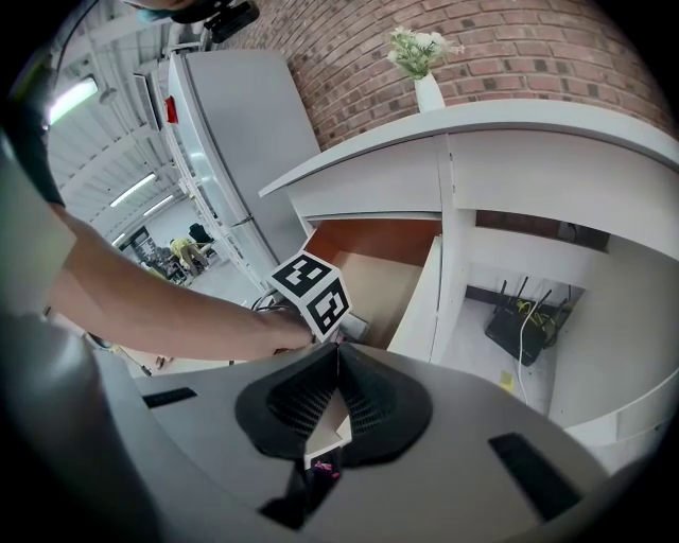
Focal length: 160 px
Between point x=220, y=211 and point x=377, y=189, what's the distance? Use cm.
The distance is about 86.2cm.
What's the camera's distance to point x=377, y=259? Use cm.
36.4cm or so.
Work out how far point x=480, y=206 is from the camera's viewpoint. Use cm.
Roughly 12.5cm.
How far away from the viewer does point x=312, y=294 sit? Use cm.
16.8cm, roughly.
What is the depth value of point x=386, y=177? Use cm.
Point x=386, y=177 sits about 17.2cm away.
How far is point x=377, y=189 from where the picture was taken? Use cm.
19.2cm from the camera.
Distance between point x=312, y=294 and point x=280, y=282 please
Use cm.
Estimated: 4.1cm.
